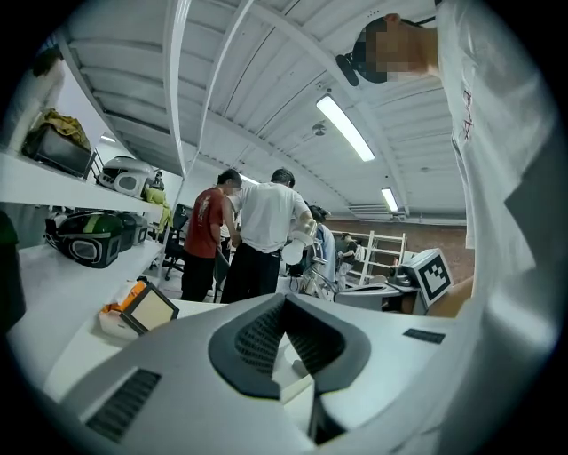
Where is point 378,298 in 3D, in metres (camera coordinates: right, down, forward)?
(0.144, 0.110, 0.162)

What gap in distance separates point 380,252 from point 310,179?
329.1 centimetres

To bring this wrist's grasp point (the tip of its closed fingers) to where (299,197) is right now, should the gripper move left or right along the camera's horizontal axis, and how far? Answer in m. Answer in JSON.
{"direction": "right", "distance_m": 0.120}

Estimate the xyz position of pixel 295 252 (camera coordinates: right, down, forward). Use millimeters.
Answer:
(29, 65, 308)

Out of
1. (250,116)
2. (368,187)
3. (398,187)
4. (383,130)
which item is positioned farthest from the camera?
(368,187)

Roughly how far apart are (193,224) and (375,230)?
505.4cm

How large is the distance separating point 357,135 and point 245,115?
1.840 meters

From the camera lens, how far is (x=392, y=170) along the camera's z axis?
1.889 m

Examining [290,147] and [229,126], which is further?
[290,147]

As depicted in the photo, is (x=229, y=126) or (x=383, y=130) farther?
(x=229, y=126)

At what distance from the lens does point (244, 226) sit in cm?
95.5

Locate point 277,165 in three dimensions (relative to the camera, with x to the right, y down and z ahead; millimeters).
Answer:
(-140, -1575, 3387)

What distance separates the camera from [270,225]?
3.032ft

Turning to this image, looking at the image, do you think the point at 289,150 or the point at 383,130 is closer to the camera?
the point at 383,130

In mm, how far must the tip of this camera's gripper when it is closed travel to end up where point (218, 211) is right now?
1089

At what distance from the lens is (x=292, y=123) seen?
1905mm

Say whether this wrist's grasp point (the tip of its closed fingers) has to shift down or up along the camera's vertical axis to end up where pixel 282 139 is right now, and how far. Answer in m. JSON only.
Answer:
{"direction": "up", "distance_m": 1.723}

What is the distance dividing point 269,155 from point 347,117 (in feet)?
5.780

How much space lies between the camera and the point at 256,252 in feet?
3.016

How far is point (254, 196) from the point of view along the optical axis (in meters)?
0.977

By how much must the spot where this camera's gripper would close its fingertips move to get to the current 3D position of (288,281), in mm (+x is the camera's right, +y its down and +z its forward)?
(60, 556, 1276)

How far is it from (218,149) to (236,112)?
158.9 cm

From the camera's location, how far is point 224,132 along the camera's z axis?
7.981 ft

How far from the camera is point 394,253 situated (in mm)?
3250

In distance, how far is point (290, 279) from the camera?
4.570ft

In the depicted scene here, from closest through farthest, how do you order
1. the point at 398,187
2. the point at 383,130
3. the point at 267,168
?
the point at 383,130 → the point at 398,187 → the point at 267,168

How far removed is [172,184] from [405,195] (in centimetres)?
659.7
